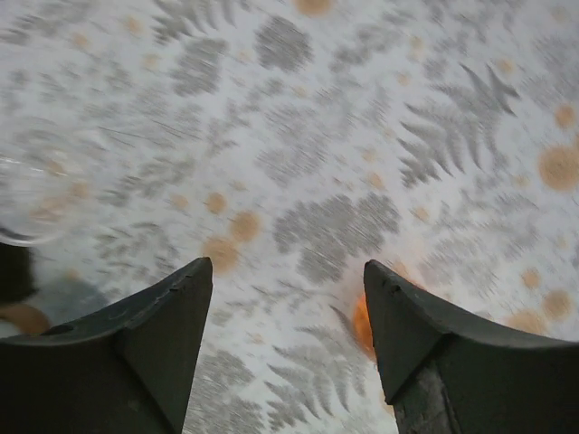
### depth of pixel (x=525, y=43)
(Unit: millimeters) A rough figure will do. Reply in plain English.
In this image, the depth of pixel (x=525, y=43) is roughly 366 mm.

### Find the depth of pixel (x=131, y=33). (Unit: millimeters) A rough figure will do. Reply in plain English.
The camera is separated from pixel (x=131, y=33) by 370 mm.

### How far is pixel (x=99, y=134) from me, looking through this camera? (Unit: millimeters) A rough figure will do. Reply in plain English.
Relative to the camera, pixel (x=99, y=134) sits at a depth of 368 mm.

### What is the distance between pixel (x=99, y=134) and pixel (x=525, y=43), measured point to point? (Unit: millimeters) A rough figure will do. Reply in plain English.
The distance separating pixel (x=99, y=134) and pixel (x=525, y=43) is roughly 457 mm.

### How far into the scene is pixel (x=9, y=172), counting from the camera? (Unit: millimeters) A rough figure will do. Reply in plain English.
The camera is separated from pixel (x=9, y=172) by 368 mm.

### Estimate the distance between the camera and pixel (x=227, y=143). (Unit: millimeters) A rough figure will do. Reply in plain English.
Pixel (x=227, y=143) has a depth from the camera of 367 mm.

